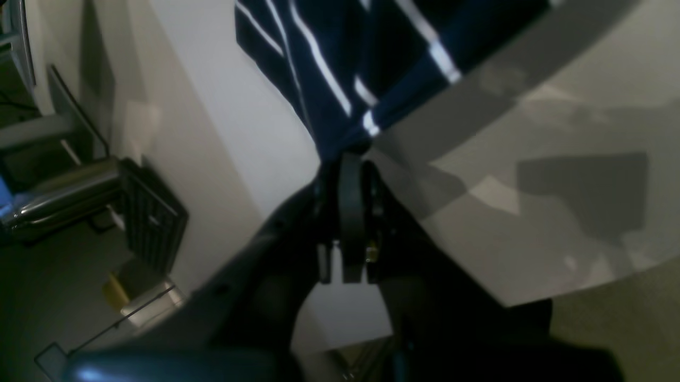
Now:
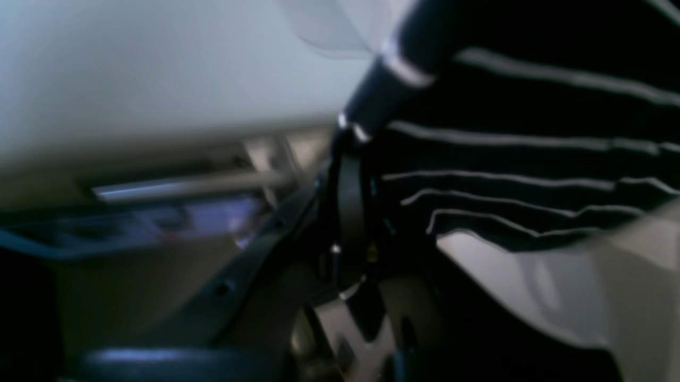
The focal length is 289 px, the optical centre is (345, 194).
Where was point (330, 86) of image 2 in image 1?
out of view
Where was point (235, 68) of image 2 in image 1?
out of view
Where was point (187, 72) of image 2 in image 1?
out of view
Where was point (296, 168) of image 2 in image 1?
[73, 103]
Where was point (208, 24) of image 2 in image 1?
out of view
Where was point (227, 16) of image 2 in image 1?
out of view
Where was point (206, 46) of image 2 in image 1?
out of view
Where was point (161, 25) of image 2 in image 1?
out of view
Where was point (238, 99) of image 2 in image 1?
out of view
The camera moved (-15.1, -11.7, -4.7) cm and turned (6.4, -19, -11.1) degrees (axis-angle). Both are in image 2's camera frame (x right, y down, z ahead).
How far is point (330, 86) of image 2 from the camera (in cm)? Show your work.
Match in image 1: out of view, so can't triangulate
Estimated depth ≈ 32.3 cm
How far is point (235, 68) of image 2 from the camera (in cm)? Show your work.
Match in image 1: out of view, so can't triangulate
Estimated depth ≈ 29.9 cm
